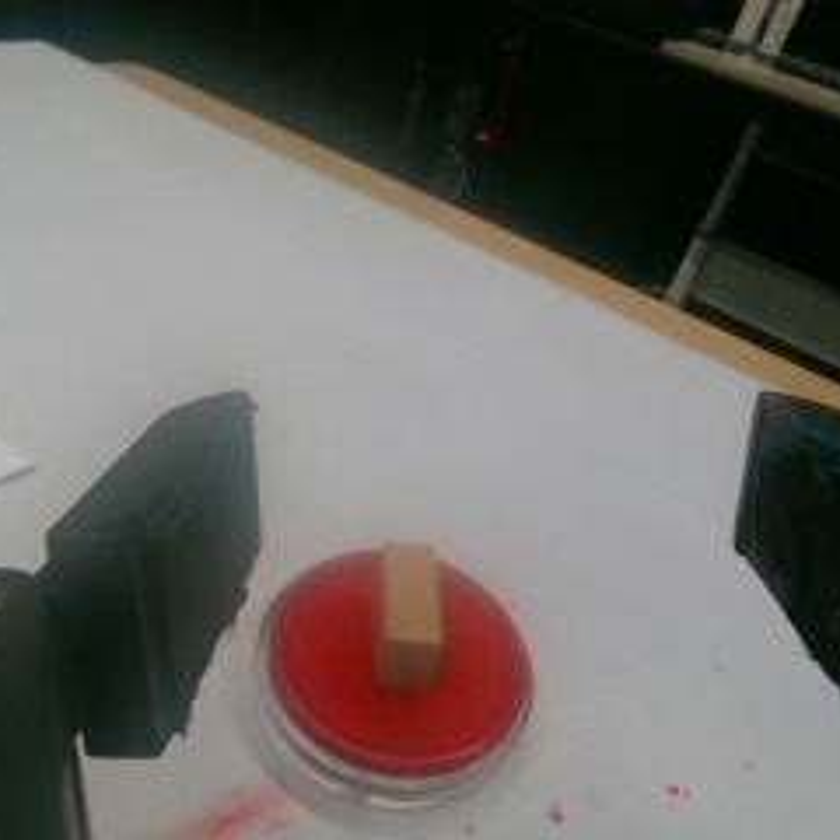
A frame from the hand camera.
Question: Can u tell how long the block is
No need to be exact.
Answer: 40 millimeters

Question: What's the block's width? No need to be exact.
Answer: 17 millimeters

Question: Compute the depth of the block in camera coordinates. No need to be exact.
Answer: 198 millimeters

